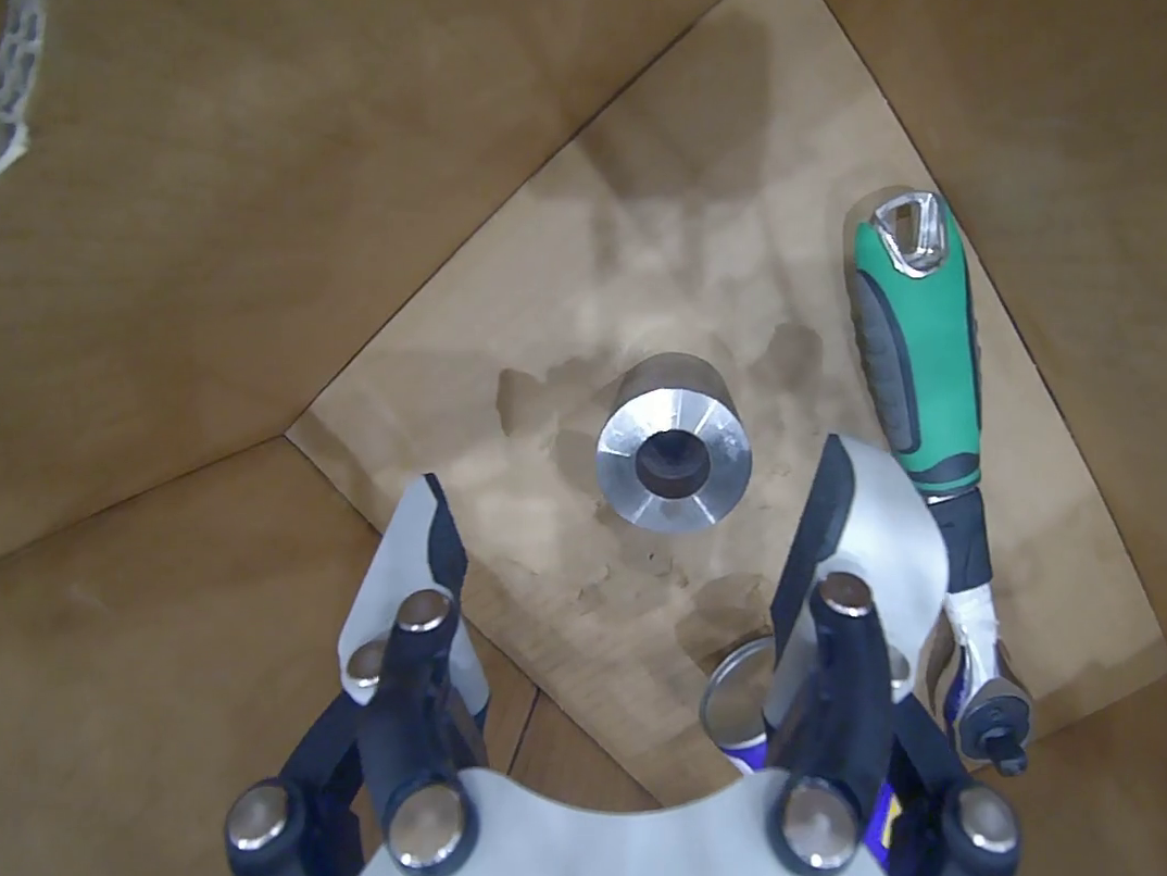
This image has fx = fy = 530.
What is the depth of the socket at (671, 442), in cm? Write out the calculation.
Real span ~ 3.7 cm
Endpoints: (597, 446), (748, 438)
Span in the image = sqrt((748 - 597)**2 + (446 - 438)**2) = 151 px
Distance = focal length * real span / span in the image = 530 * 3.7 / 151 = 13.0 cm
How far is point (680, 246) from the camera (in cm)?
15.7
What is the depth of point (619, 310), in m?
0.165
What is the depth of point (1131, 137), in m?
0.076
